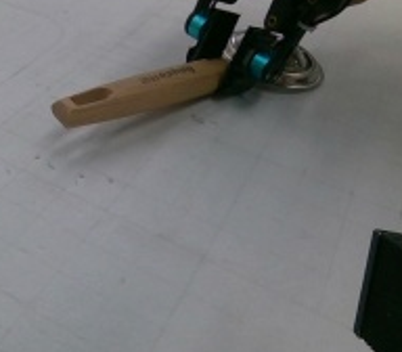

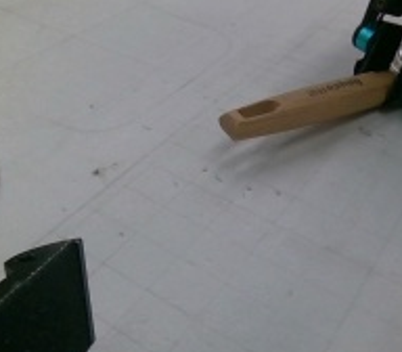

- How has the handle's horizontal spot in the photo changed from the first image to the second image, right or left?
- right
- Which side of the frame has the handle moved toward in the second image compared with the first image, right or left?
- right
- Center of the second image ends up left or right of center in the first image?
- left
